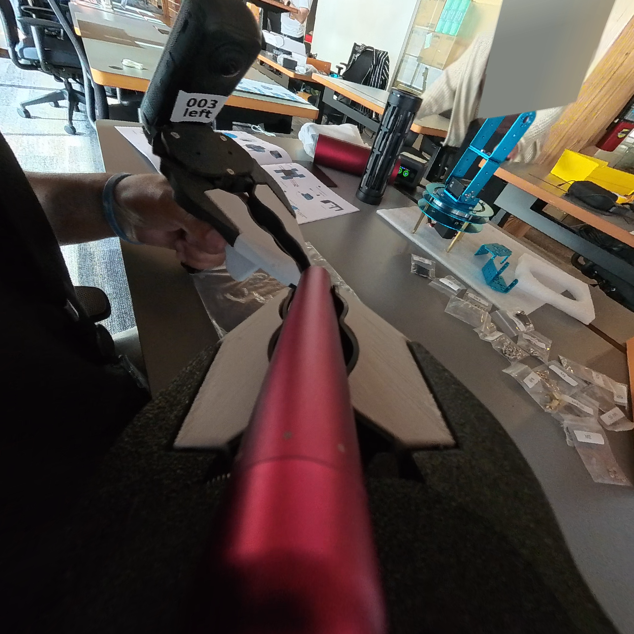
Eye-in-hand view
Question: The point at (445,159) to the red screwdriver at (298,429), how far? Reply in plain English.
Answer: As the crow flies, the point at (445,159) to the red screwdriver at (298,429) is 259.6 cm.

Question: Judging by depth only, is the red screwdriver at (298,429) nearer to the viewer than the point at (622,495)? (Y/N)
Answer: Y

Question: Judge whether the point at (189,197) lies more than 8 cm away from the camera. (Y/N)
Answer: Y

Question: Need depth of the point at (445,159) from the camera. Reply in plain English.
Answer: In camera coordinates, the point at (445,159) has a depth of 208.6 cm.

